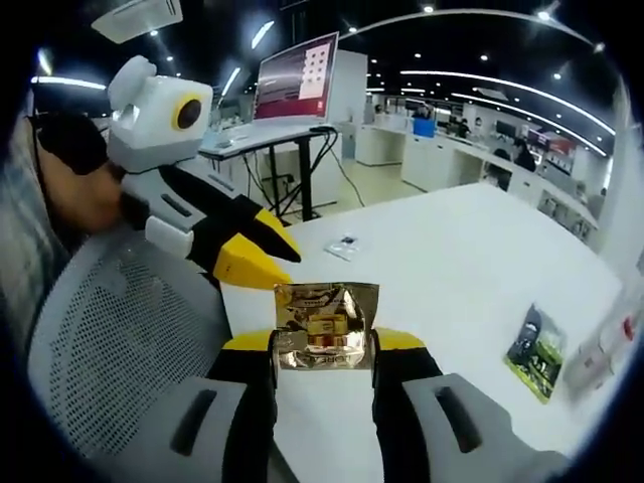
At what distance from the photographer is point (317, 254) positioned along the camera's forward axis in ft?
1.142

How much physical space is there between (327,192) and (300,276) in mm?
1944

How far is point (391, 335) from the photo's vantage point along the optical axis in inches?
3.65

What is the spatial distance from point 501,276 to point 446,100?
6333mm

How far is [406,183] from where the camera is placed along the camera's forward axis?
9.655 feet

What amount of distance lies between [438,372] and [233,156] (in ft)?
1.187

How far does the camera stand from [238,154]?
31.3 cm

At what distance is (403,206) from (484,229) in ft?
0.753

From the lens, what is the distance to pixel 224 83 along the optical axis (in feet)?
11.925

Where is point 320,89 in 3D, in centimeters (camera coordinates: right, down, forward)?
(-0.7, -33.0, 38.9)

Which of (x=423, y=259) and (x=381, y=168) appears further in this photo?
(x=381, y=168)

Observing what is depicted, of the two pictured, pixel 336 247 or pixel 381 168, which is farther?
pixel 381 168

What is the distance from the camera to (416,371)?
0.210 ft

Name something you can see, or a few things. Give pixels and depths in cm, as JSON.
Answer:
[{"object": "crinkly gold foil sachet", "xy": [325, 325], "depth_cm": 10.8}]

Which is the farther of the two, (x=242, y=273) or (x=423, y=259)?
(x=423, y=259)

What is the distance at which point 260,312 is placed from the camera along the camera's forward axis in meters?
0.248

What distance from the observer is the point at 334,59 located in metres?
0.347

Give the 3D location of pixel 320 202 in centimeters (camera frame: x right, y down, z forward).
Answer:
(-3.3, -36.3, 218.7)
